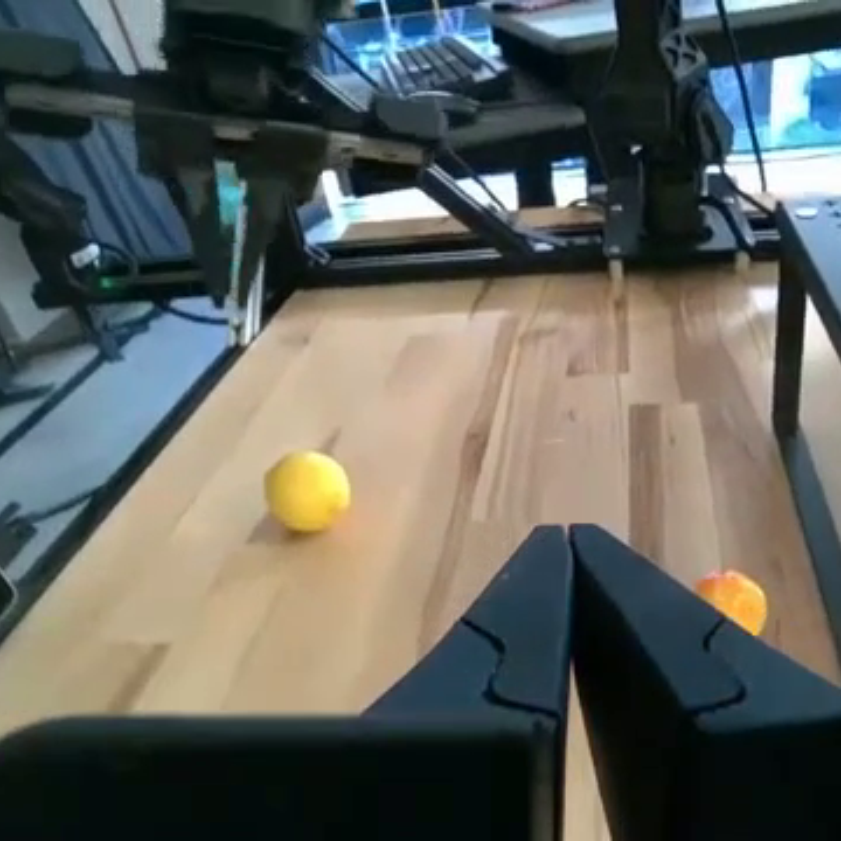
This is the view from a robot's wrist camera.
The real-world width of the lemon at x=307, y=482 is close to 4.5 centimetres.
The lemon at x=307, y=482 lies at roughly 40.7 centimetres from the camera.
